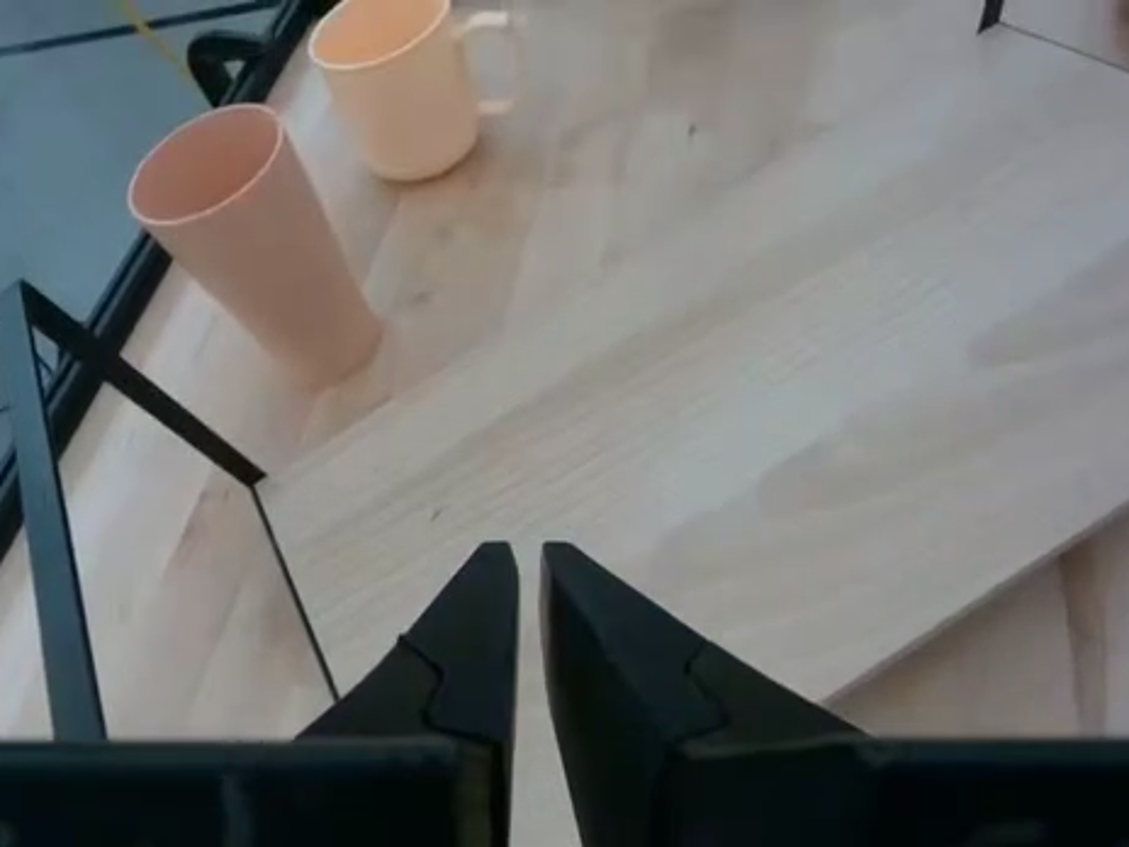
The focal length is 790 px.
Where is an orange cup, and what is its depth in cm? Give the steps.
Position in the image: (312, 317)
Edge pixels: (185, 124), (314, 383)
Size in pixels = sqrt((314 - 185)**2 + (383 - 124)**2) = 289 px
Actual size ~ 13.9 cm
Distance from the camera = focal length * actual size / size in pixels = 790 * 13.9 / 289 = 38.0 cm
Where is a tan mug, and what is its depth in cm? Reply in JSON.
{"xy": [409, 69], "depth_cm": 42.9}
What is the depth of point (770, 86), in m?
0.450
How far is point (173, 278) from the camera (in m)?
0.523
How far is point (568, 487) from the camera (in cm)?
29.8
